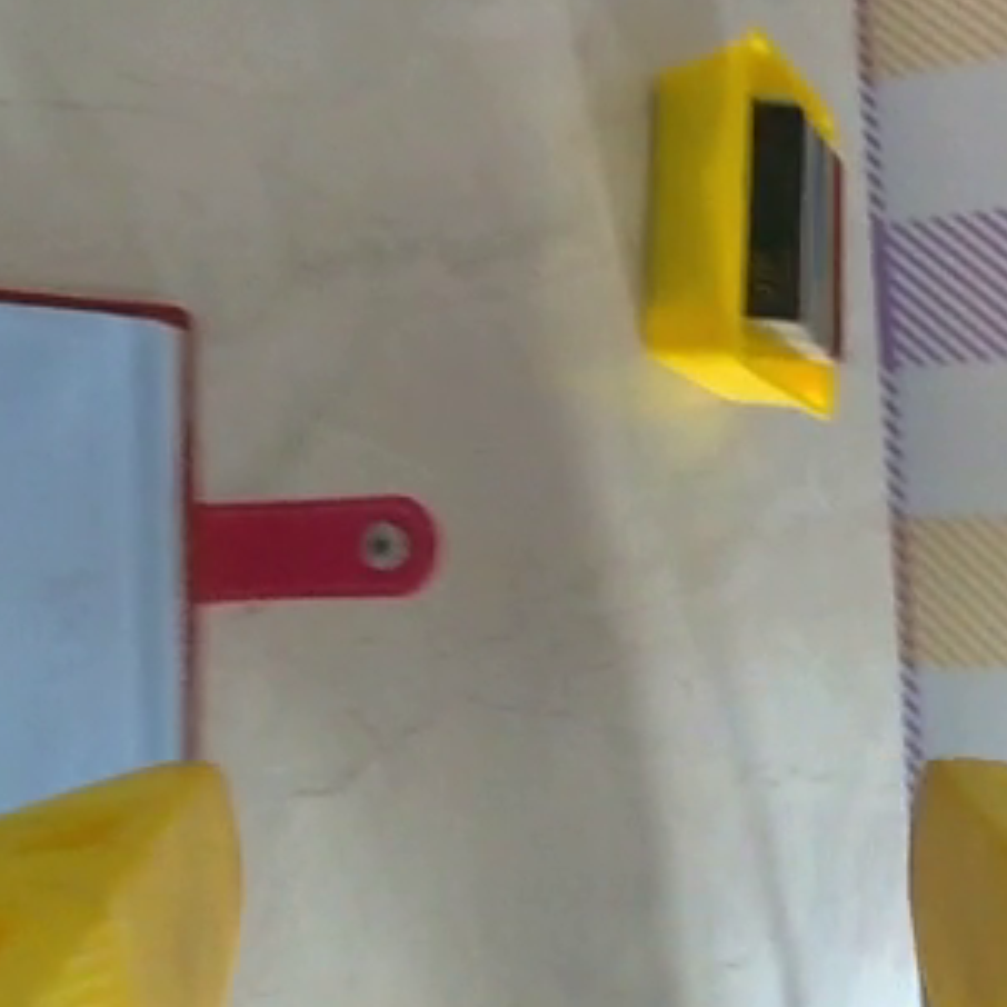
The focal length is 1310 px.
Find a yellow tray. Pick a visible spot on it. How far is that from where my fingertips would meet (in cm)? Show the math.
Where the fingertips would meet: at (572, 833), depth ≈ 9.3 cm
Yellow tray: at (701, 335), depth ≈ 45.6 cm
Forward = object depth − fingertip depth = 45.6 − 9.3 = 36.3 cm
Right of the fingertips ≈ 4.8 cm
Down from the fingertips ≈ -3.6 cm
Straight-line distance = √(forward² + right² + down²) = √(36.3² + 4.8² + (-3.6)²) = 36.8 cm
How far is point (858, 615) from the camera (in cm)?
64.1
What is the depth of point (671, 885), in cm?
45.2
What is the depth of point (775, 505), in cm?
56.2
